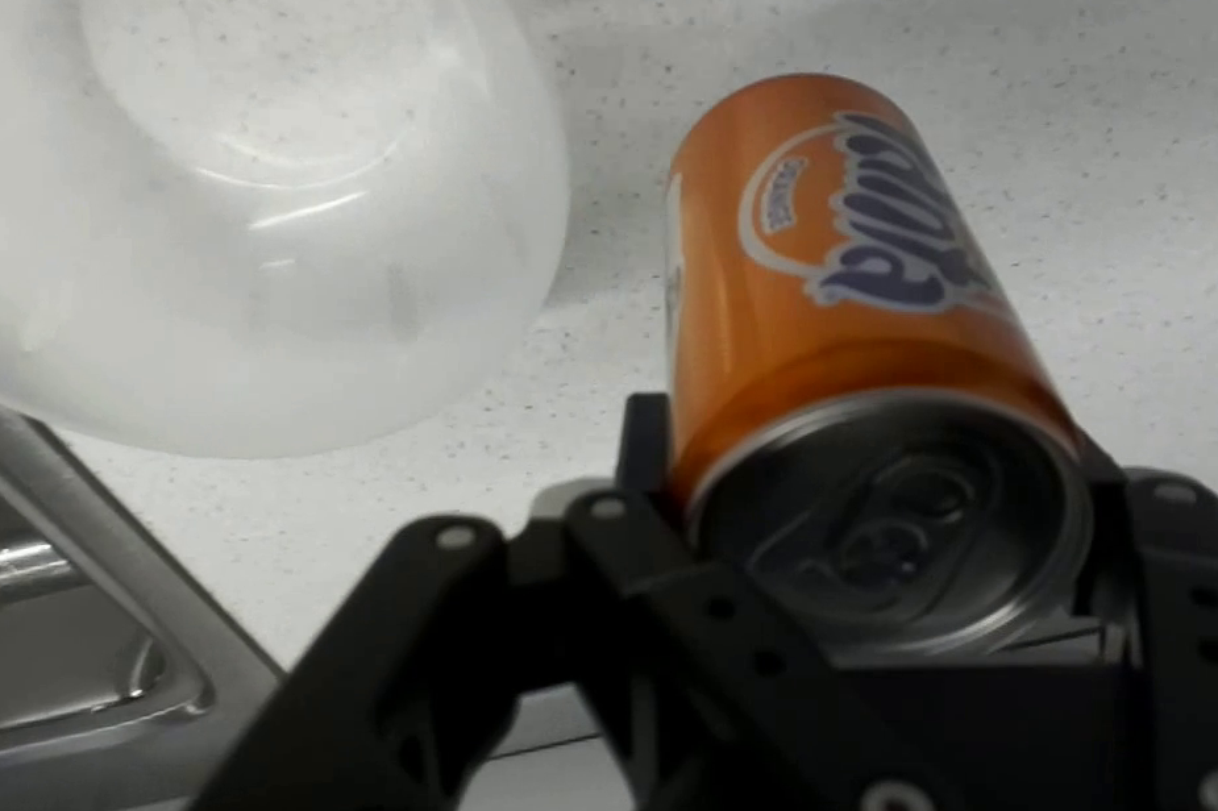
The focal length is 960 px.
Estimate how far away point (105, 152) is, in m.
0.320
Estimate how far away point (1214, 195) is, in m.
0.376
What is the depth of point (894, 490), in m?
0.132
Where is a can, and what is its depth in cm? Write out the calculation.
Location: (874, 478)
Edges: (669, 474), (1005, 296)
Size in pixels = √((1005 - 669)² + (474 - 296)²) = 380 px
True size ≈ 5.6 cm
Distance = focal length × true size / size in pixels = 960 × 5.6 / 380 = 14.1 cm
